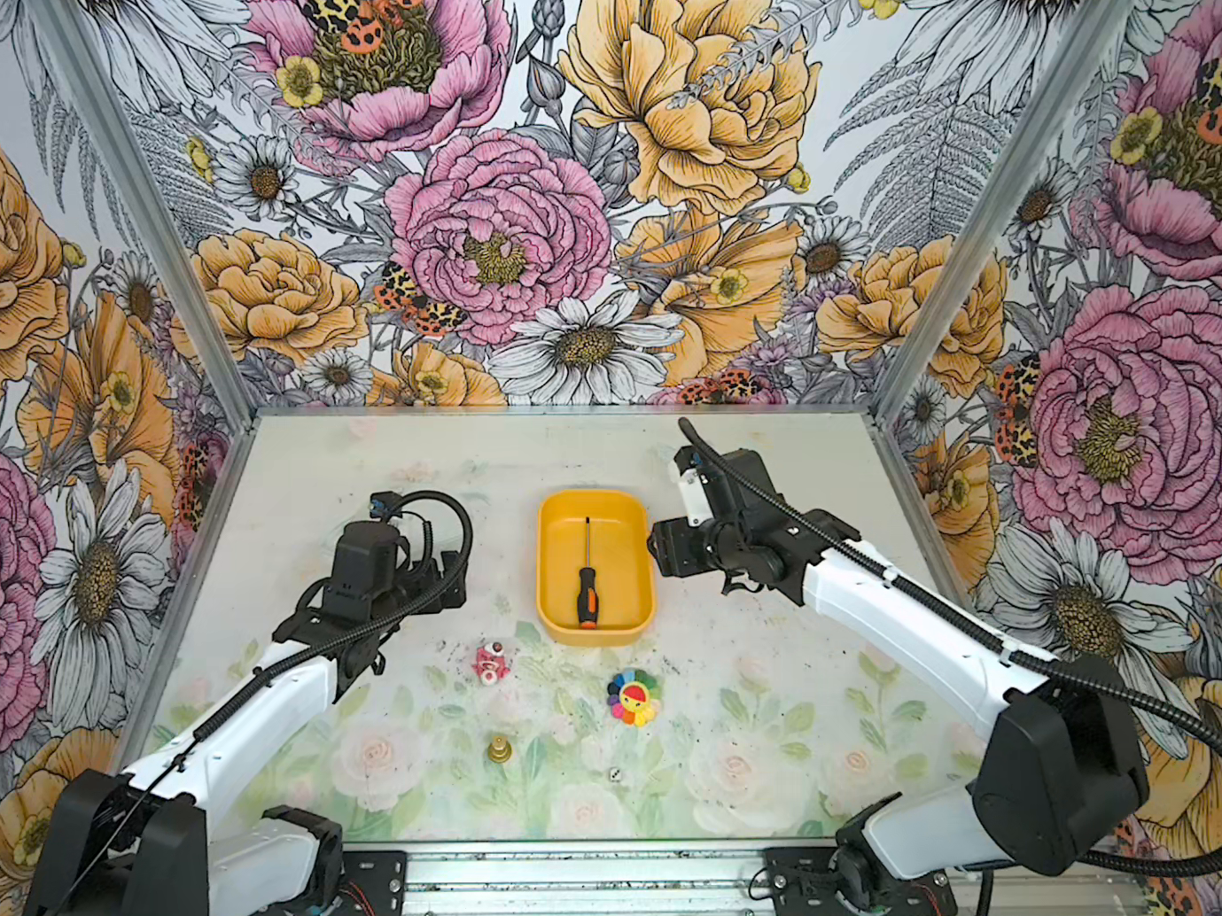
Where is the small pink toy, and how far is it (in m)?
(491, 666), 0.880 m
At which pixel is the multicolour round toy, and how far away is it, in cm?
(634, 694), 88.0 cm
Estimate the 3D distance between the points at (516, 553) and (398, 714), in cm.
28.7
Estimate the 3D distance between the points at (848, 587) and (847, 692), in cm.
43.1
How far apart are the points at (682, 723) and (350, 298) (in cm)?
81.6
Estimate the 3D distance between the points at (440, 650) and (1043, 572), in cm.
81.9
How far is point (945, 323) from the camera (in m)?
1.102
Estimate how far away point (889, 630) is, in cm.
52.8
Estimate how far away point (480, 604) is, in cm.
98.7
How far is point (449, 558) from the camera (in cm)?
79.5
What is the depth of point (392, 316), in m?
1.127
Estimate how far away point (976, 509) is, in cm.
102.8
